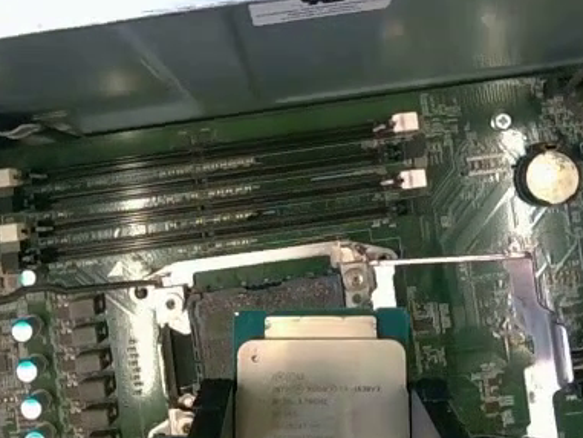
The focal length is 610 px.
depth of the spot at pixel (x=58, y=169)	0.233 meters
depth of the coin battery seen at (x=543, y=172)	0.228 meters
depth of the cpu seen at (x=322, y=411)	0.155 meters
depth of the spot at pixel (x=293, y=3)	0.122 meters
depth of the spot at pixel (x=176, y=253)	0.234 meters
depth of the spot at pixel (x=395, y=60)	0.189 meters
